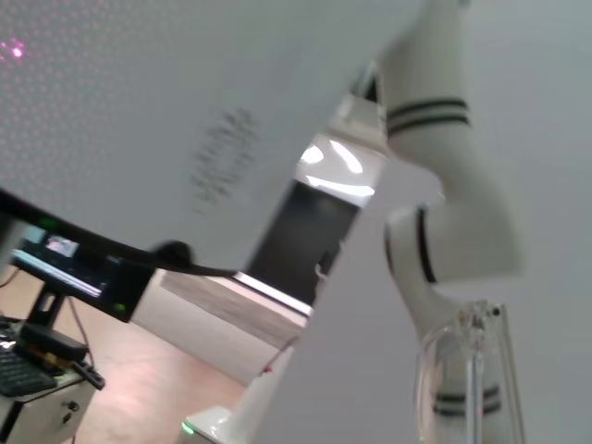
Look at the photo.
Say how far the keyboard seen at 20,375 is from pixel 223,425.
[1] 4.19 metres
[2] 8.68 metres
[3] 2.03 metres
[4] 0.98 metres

4

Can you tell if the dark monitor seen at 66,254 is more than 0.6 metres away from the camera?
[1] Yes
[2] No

1

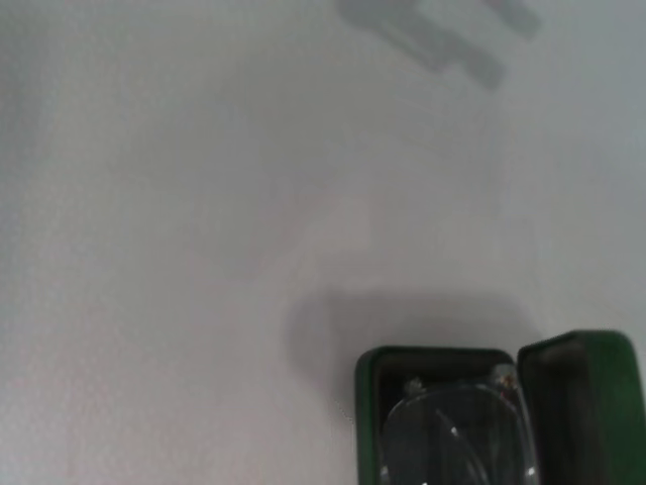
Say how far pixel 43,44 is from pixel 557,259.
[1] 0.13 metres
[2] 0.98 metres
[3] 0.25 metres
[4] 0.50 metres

3

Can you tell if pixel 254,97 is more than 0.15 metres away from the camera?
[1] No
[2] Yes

2

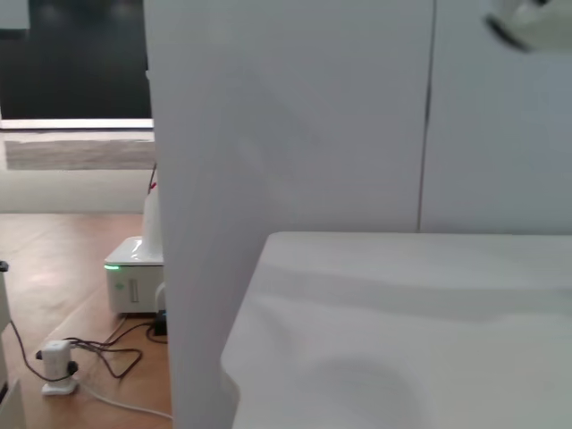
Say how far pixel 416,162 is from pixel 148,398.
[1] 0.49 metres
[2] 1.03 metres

2

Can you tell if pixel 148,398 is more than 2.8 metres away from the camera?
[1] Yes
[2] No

2

